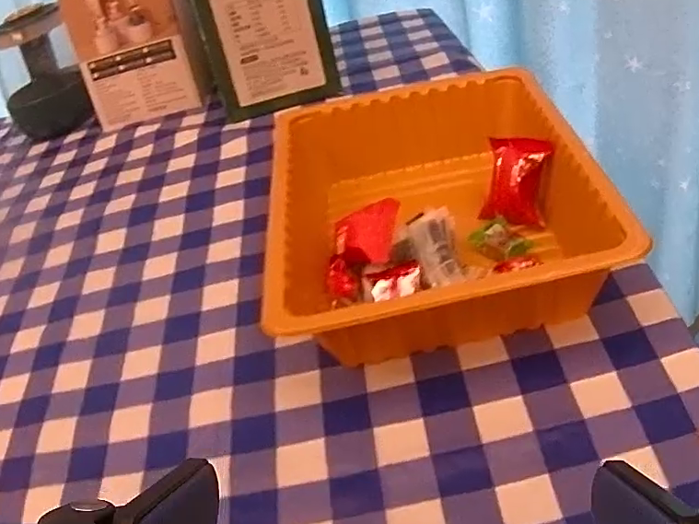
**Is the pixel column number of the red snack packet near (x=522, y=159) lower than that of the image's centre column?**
no

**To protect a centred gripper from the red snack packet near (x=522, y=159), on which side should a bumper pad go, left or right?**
right

